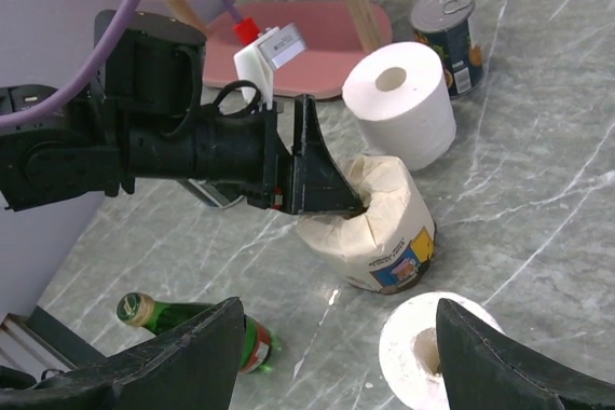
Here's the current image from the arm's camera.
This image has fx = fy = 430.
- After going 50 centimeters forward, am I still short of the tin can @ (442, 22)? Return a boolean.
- False
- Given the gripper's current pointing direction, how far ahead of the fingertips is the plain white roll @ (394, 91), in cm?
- About 35 centimeters
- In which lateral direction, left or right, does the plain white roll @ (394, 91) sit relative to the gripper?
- Right
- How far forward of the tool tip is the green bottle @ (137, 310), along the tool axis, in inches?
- About 4 inches
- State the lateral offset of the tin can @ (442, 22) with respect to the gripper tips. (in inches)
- Right: 4 inches
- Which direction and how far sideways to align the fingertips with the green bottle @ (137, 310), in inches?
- Left: 7 inches
